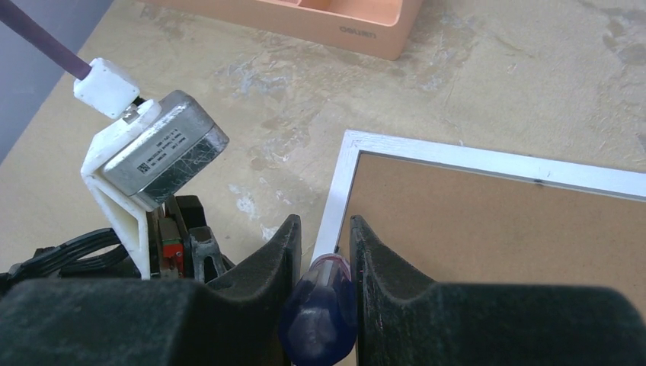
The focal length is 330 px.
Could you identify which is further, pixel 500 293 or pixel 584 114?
pixel 584 114

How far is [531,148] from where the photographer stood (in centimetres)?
23.5

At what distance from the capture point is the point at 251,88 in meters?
0.30

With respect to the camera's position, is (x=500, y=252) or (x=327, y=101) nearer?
(x=500, y=252)

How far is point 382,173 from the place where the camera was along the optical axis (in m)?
0.25

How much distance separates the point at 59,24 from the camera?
369 mm

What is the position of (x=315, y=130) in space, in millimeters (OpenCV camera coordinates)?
(-12, -49, 279)

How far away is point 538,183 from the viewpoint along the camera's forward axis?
22.0 cm

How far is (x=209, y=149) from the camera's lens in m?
0.13

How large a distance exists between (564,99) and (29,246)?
0.49m

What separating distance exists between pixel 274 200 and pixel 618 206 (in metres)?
0.24

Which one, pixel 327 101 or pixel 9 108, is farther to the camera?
pixel 9 108

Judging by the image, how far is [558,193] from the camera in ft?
0.71

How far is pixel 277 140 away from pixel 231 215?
2.94 inches

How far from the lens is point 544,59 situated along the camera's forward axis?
248 mm

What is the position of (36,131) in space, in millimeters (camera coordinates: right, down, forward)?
(-322, -63, 359)

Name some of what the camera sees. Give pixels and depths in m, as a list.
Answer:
- screwdriver (320, 313): 0.087 m

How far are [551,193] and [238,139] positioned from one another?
24.6 centimetres
